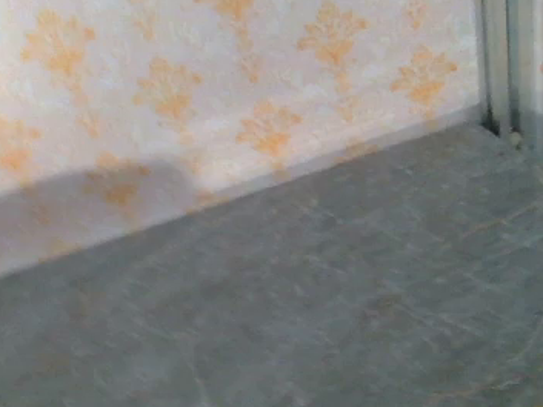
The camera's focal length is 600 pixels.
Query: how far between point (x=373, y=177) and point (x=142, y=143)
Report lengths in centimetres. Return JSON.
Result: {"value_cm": 19.4}
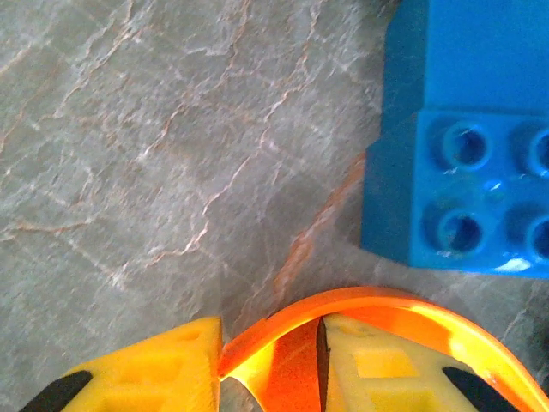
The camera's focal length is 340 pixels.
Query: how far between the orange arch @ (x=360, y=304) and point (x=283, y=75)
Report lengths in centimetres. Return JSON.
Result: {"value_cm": 7.2}
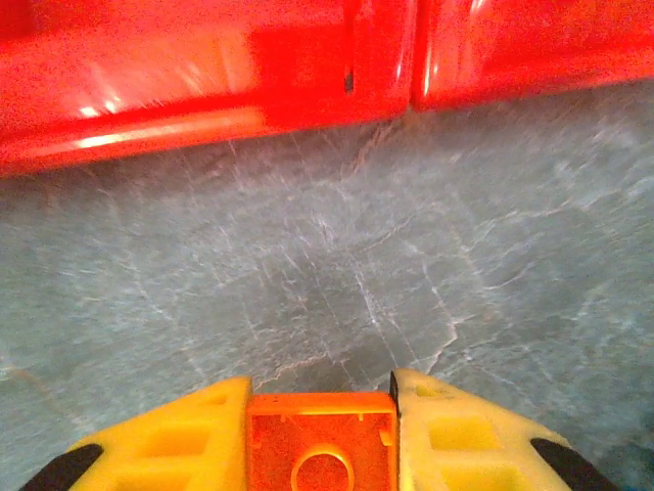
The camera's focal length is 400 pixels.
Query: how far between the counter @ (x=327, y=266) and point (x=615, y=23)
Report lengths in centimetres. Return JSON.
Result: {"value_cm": 9.8}
